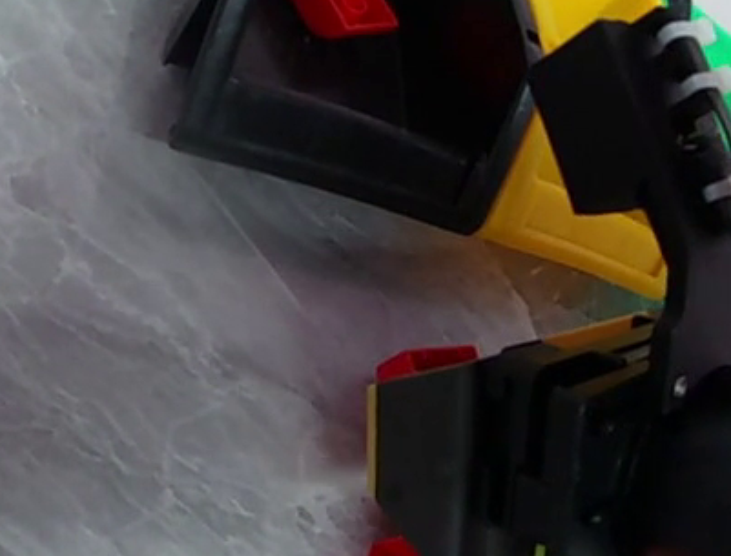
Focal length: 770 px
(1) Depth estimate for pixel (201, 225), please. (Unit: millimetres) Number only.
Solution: 255
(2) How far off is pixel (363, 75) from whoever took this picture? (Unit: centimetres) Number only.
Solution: 32.5
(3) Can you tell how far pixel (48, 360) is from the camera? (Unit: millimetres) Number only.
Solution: 207
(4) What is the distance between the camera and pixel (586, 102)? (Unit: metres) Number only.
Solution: 0.176
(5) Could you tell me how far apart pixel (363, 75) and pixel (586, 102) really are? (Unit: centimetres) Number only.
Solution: 16.5
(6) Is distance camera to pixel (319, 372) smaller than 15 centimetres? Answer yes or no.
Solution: no
